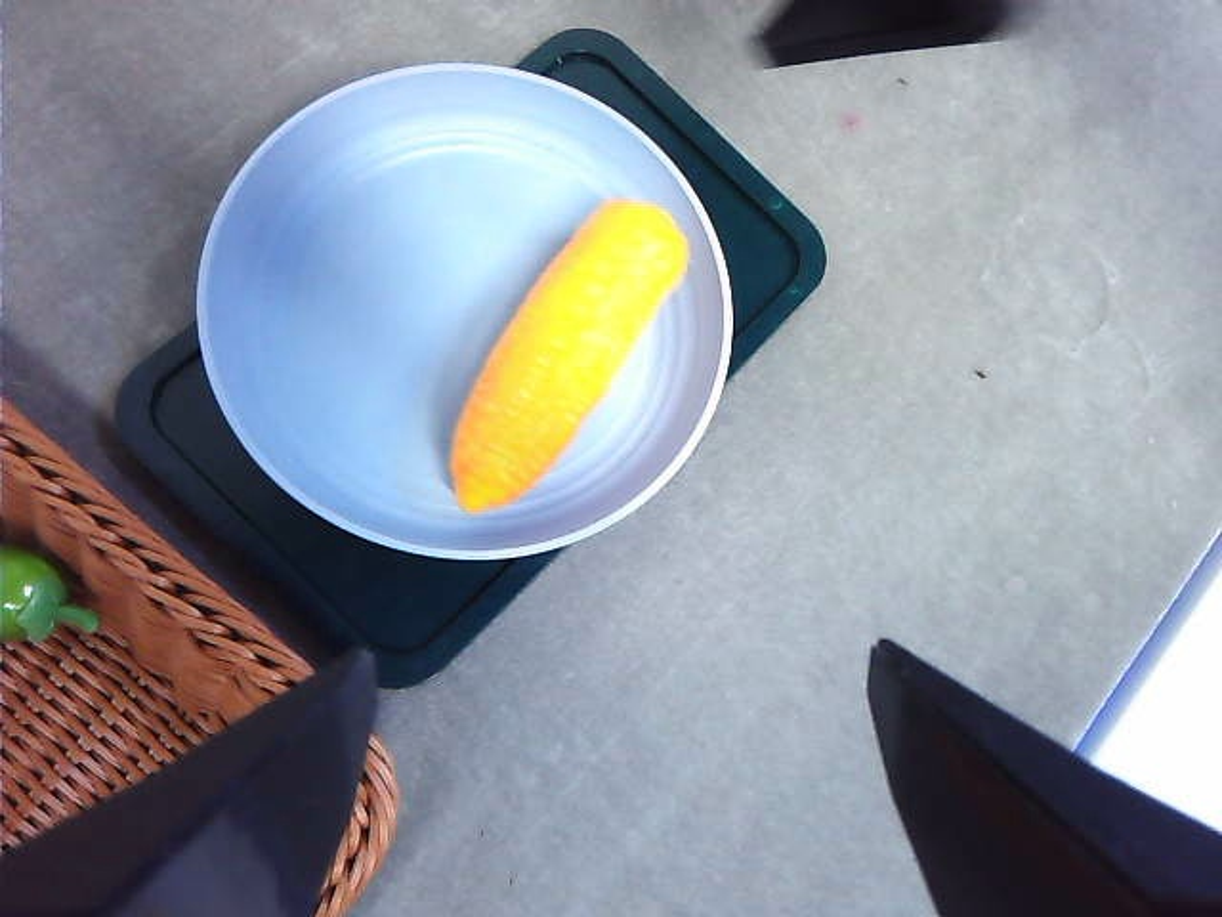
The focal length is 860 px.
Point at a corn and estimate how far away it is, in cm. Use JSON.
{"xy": [569, 350], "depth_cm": 31.6}
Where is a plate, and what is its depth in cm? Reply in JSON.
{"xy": [361, 249], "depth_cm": 36.1}
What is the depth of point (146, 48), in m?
0.370
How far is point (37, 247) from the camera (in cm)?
34.4
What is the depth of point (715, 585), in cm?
35.4
